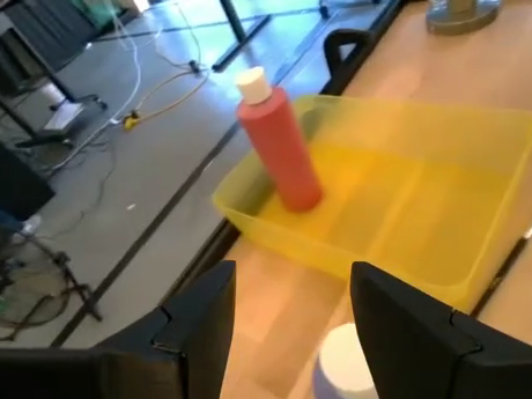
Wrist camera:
Of the red-labelled bottle at (266, 115) and the white cap at (252, 85), the narrower object in reality is the white cap.
Toward the white cap at (252, 85), the red-labelled bottle at (266, 115) needs a camera-frame move of 0.012 meters to the left, 0.024 meters up and 0.010 meters back.
